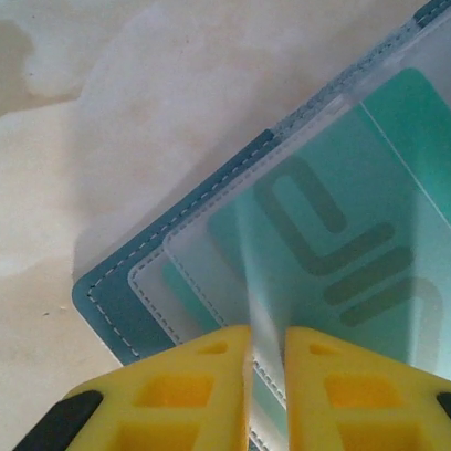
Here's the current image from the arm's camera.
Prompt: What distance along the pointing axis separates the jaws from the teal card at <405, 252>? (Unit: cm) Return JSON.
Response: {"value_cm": 0.7}

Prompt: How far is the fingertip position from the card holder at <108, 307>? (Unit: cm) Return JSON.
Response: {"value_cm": 3.6}

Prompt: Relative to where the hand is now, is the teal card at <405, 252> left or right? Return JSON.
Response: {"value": "right"}

